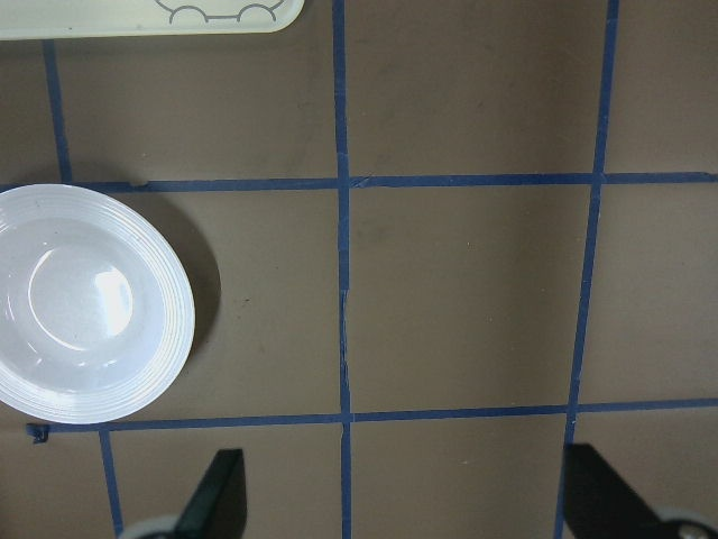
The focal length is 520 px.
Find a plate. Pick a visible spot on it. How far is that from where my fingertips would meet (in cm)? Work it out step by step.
Where the fingertips would meet: at (399, 457), depth ~ 16.0 cm
Plate: at (98, 305), depth ~ 48.6 cm
Ahead = object depth - fingertip depth = 48.6 - 16.0 = 32.6 cm
Right of the fingertips ~ -25.7 cm
Down from the fingertips ~ -2.4 cm
Straight-line distance = sqrt(ahead**2 + right**2 + down**2) = sqrt(32.6**2 + (-25.7)**2 + (-2.4)**2) = 41.6 cm
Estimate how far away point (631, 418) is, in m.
0.555
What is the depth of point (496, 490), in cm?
56.9
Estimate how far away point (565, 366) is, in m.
0.536
